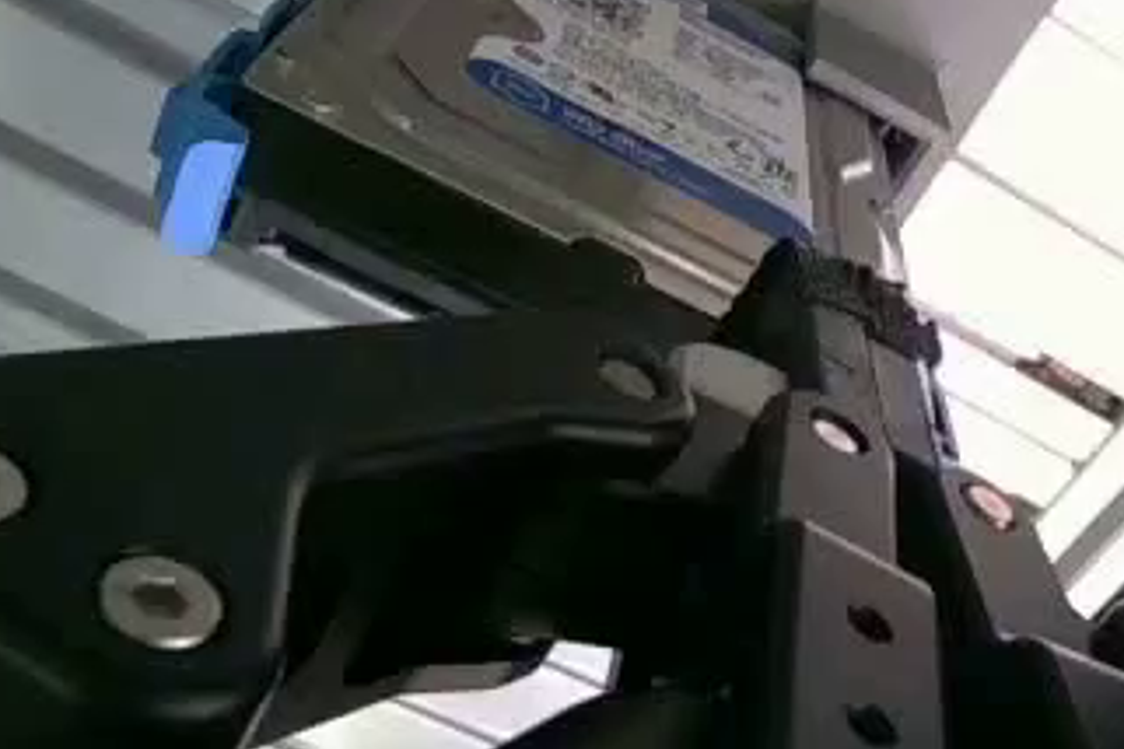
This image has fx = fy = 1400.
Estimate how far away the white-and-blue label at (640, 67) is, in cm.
24.3
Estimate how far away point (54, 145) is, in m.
0.340
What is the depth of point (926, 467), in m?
0.127
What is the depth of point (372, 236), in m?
0.180
